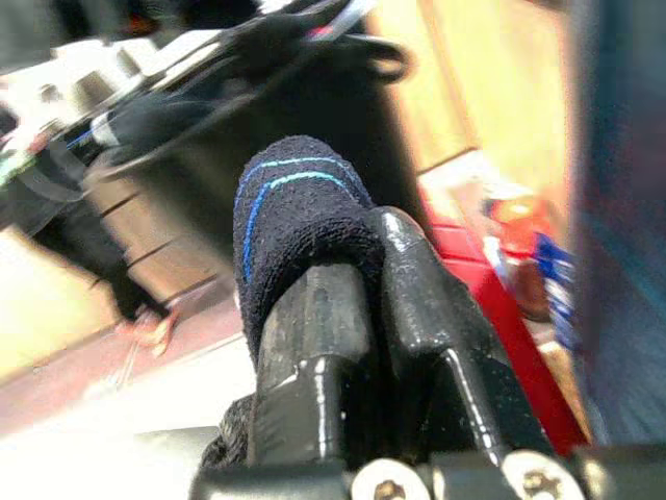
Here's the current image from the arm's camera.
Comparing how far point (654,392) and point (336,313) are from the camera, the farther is point (654,392).
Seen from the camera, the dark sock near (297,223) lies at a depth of 65 millimetres.
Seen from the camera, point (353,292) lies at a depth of 60 millimetres.
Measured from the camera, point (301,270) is 63 millimetres away.
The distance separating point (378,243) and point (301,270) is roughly 13 millimetres.
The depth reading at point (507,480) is 53 millimetres.
